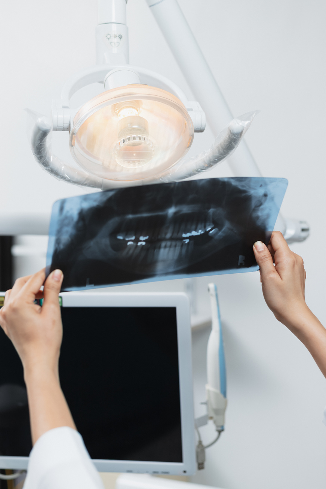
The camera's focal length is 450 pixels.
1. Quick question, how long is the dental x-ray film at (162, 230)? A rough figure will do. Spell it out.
thirteen inches
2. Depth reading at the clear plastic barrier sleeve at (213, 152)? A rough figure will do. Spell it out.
twenty-four inches
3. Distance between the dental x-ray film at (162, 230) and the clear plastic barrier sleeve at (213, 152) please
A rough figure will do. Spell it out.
five inches
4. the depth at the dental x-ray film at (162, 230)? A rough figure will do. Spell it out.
twenty-five inches
